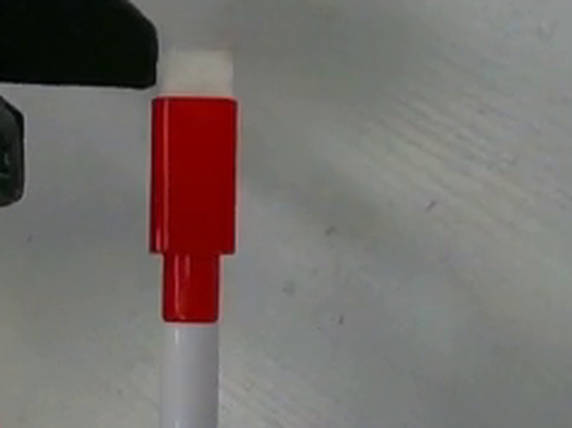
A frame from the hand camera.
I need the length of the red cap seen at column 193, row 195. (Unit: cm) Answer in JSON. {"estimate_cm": 3}
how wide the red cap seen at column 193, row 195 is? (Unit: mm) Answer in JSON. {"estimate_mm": 12}
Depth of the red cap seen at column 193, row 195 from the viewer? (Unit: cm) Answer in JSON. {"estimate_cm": 14}
